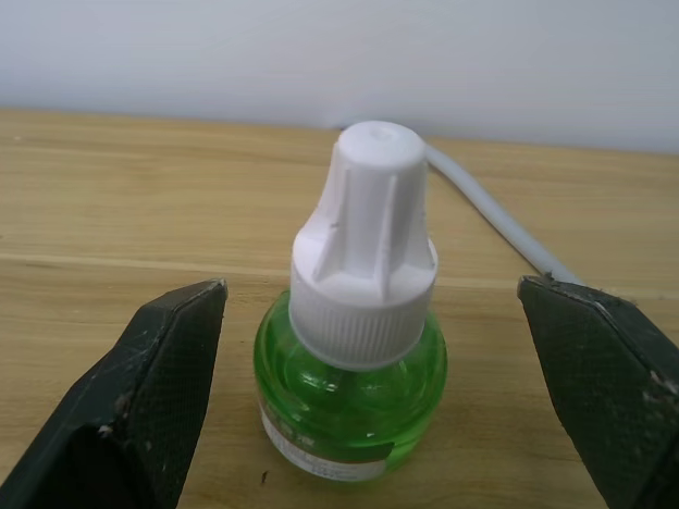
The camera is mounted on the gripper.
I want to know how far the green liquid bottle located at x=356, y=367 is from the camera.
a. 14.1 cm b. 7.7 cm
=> b
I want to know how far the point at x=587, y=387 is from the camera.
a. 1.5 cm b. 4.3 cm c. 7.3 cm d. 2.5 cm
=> c
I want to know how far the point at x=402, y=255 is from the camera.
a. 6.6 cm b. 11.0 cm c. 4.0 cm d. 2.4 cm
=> a
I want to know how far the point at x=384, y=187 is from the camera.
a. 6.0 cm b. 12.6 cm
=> a
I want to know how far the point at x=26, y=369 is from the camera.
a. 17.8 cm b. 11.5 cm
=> b
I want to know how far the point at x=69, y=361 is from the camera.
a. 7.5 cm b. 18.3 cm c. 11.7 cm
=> c
